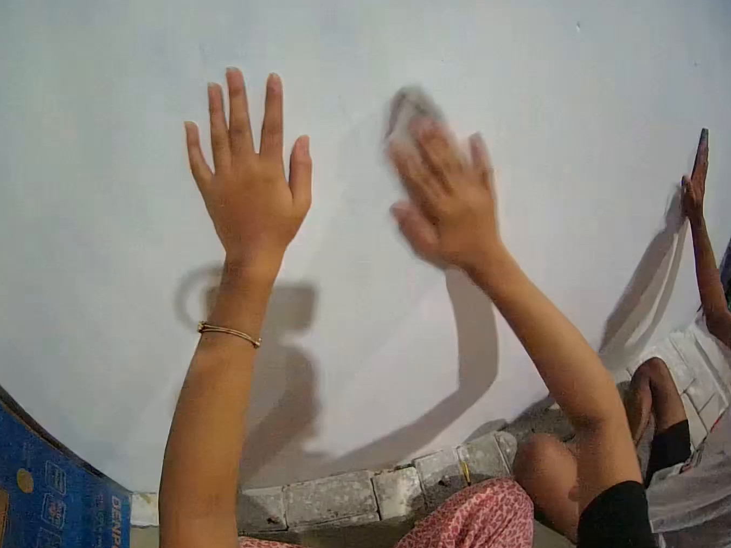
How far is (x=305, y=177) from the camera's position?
269 millimetres

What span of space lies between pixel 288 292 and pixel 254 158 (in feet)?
0.524

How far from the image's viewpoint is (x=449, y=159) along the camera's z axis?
292mm

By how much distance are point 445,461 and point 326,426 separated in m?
0.355

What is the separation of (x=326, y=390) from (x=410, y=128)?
1.233ft

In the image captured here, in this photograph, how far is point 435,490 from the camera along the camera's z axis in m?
0.635

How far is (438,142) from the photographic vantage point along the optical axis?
287 mm

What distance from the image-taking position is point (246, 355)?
0.259 m

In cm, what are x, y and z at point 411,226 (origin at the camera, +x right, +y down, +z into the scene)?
(4.6, -4.6, 32.6)

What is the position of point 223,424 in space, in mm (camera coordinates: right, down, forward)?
(-107, 117, 221)

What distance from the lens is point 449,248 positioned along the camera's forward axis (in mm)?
326

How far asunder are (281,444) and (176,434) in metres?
0.370

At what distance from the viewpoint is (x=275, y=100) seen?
0.767ft

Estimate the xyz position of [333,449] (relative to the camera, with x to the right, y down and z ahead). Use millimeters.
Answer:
(-53, 344, 588)

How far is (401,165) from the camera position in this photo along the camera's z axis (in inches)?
11.63

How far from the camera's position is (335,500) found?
2.063 ft
